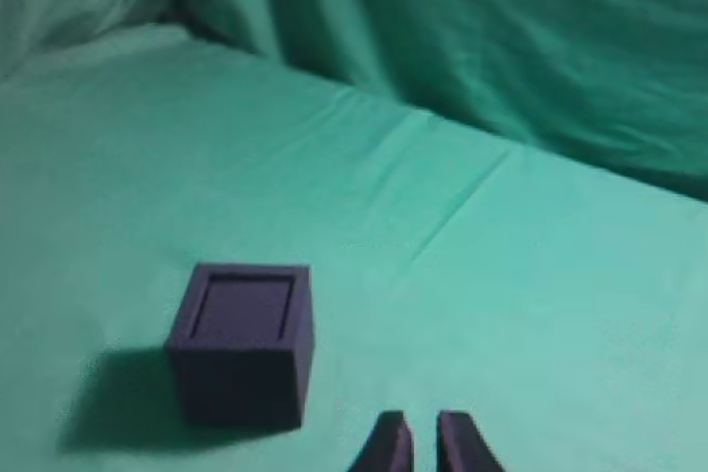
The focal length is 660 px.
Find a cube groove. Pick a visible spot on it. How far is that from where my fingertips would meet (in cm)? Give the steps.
Where the fingertips would meet: pixel (418, 405), depth ≈ 12.1 cm
Cube groove: pixel (236, 364), depth ≈ 43.6 cm
Ahead = object depth - fingertip depth = 43.6 - 12.1 = 31.5 cm
Right of the fingertips ≈ -12.3 cm
Down from the fingertips ≈ 3.9 cm
Distance = √(ahead² + right² + down²) = √(31.5² + (-12.3)² + 3.9²) = 34.0 cm
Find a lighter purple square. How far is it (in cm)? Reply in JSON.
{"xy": [243, 309], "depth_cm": 45.6}
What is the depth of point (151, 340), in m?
0.534
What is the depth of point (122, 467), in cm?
44.6
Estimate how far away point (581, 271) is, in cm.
62.4
